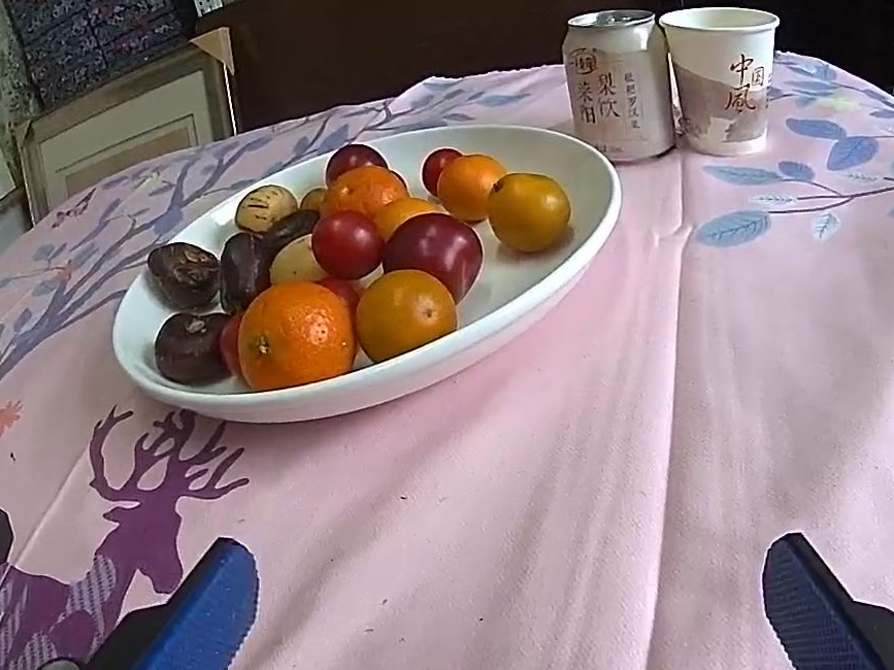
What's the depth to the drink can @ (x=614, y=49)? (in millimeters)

331 mm, roughly.

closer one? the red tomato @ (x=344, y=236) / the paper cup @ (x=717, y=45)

The red tomato is nearer the lens.

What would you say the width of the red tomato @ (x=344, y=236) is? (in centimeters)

3.0 cm, roughly.

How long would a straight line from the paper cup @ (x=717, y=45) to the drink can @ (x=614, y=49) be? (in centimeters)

They're about 6.0 cm apart.

